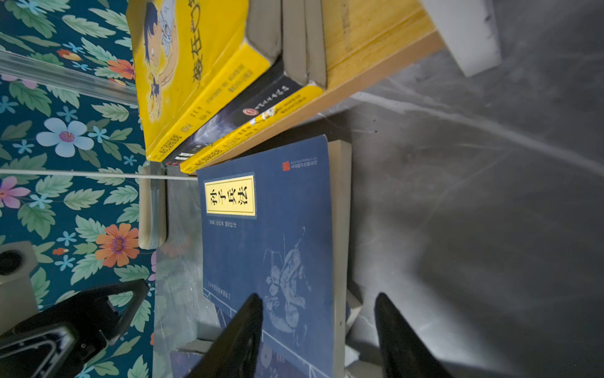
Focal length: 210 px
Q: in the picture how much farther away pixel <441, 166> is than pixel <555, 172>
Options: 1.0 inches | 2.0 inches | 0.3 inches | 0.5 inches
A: 1.0 inches
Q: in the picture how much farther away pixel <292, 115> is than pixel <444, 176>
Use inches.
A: 0.9 inches
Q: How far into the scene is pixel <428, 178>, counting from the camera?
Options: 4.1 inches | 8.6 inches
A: 4.1 inches
